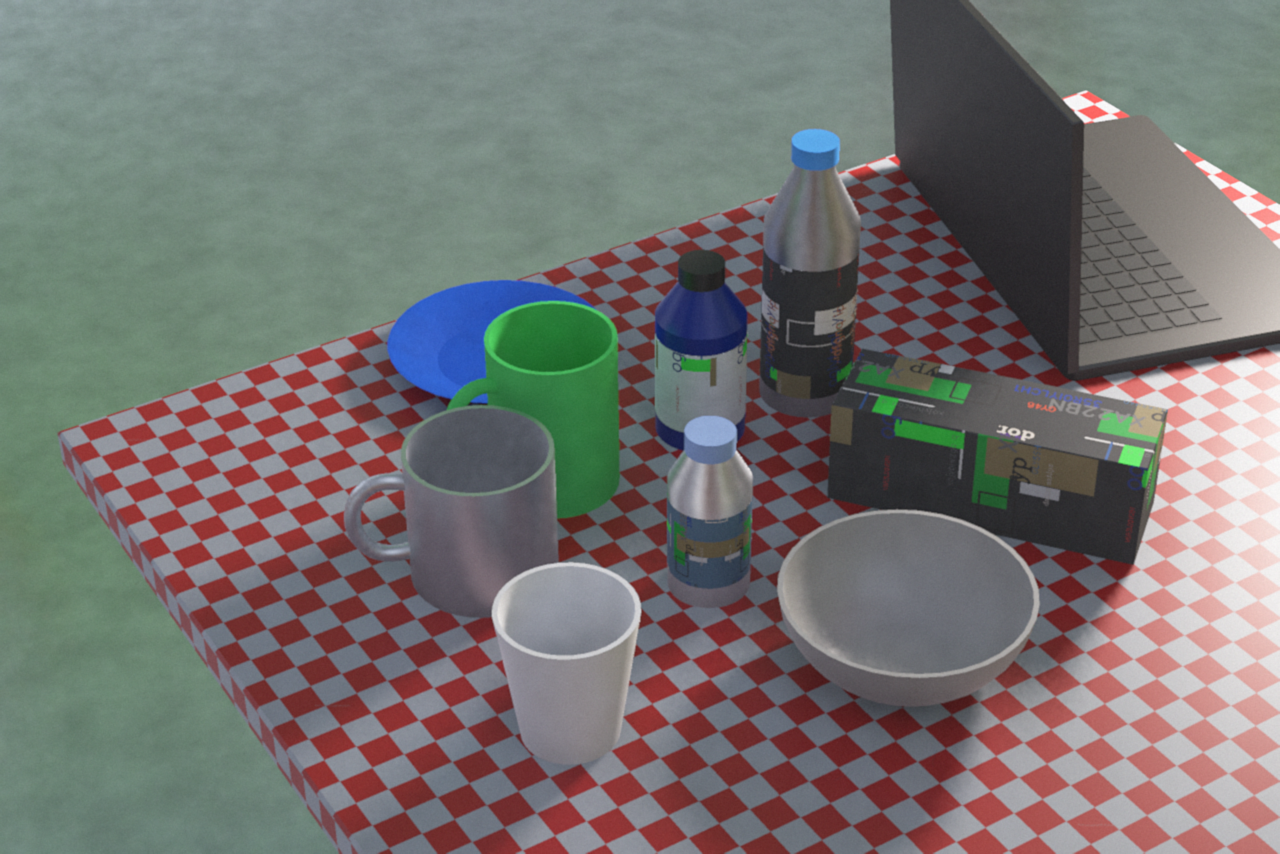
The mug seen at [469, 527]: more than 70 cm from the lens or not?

yes

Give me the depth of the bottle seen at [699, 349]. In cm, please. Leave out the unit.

146

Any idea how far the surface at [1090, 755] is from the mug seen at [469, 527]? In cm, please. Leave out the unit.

37

